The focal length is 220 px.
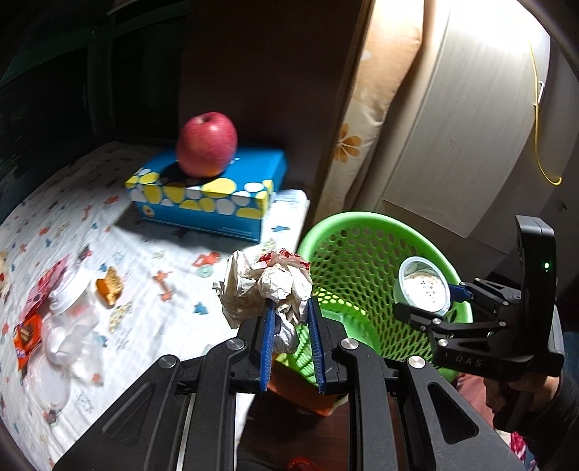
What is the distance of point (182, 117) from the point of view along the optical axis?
35.0 centimetres

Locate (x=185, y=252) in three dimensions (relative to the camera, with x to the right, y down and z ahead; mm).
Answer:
(-148, 8, 294)

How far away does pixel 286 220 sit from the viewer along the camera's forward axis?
0.355 m

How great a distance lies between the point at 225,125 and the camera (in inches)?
9.65

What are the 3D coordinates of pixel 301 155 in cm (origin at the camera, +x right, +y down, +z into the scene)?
(2.2, -15.8, 36.6)

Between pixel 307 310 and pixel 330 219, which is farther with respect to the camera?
pixel 330 219

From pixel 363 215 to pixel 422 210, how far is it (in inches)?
16.39

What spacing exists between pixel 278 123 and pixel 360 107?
0.345 metres

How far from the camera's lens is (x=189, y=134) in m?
0.225

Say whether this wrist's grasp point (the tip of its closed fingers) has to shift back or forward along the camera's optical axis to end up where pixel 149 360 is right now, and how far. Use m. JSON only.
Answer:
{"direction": "forward", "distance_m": 0.057}

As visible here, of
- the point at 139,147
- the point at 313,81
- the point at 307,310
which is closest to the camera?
the point at 307,310

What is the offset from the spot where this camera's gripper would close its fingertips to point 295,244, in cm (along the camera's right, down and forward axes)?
(0.9, -3.8, 19.4)

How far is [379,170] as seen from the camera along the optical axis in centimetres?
68.1

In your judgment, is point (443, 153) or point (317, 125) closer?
point (317, 125)

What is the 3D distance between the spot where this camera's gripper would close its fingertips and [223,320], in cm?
13.7

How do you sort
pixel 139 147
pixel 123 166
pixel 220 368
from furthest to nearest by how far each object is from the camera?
pixel 139 147 > pixel 123 166 > pixel 220 368

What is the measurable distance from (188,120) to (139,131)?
0.348m

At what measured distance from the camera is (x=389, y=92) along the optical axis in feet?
1.511

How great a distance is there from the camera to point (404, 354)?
32.5 centimetres

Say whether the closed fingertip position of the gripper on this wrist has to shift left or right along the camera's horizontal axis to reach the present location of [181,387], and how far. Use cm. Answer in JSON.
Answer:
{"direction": "left", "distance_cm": 3.6}

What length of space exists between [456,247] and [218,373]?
2.927 ft

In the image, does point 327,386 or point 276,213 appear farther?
point 276,213

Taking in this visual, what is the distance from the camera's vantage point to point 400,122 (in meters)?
0.527

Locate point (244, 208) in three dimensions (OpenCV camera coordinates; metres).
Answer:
(-0.054, -0.046, 0.266)

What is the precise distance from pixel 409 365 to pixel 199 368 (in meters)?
0.072

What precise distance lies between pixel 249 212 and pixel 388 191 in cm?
49.4

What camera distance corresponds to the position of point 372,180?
2.424 feet
